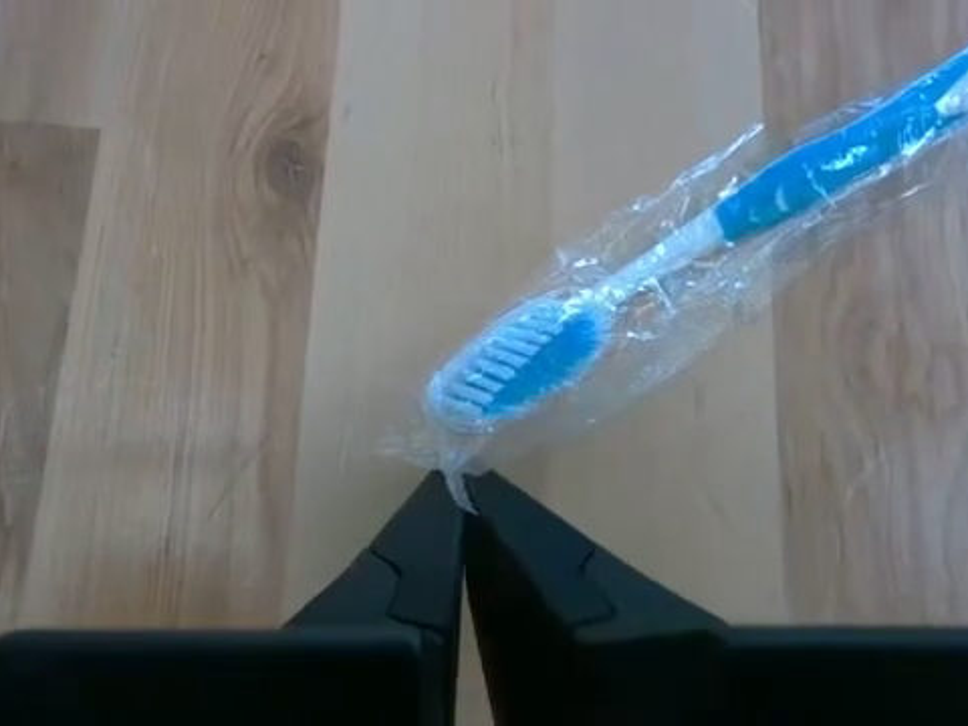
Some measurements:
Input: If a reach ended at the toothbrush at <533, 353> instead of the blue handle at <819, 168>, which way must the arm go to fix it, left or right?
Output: right
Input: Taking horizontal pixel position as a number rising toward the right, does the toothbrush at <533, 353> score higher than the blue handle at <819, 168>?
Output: no
